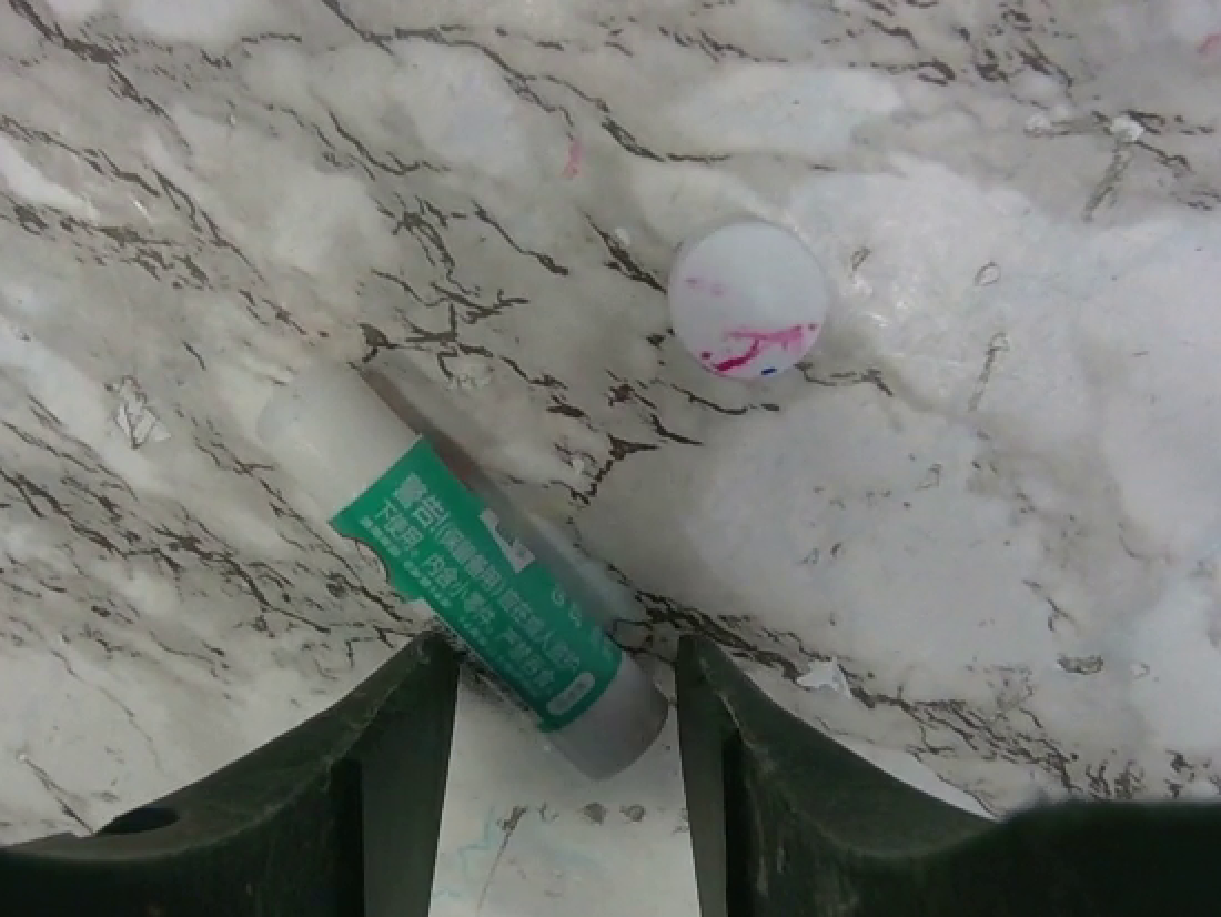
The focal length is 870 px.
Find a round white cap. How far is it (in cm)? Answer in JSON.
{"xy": [749, 298], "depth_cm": 10.9}
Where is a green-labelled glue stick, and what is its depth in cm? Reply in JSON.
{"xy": [491, 589], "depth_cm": 13.4}
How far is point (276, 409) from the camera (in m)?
0.132
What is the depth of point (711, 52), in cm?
11.7
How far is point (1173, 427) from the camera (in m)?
0.132
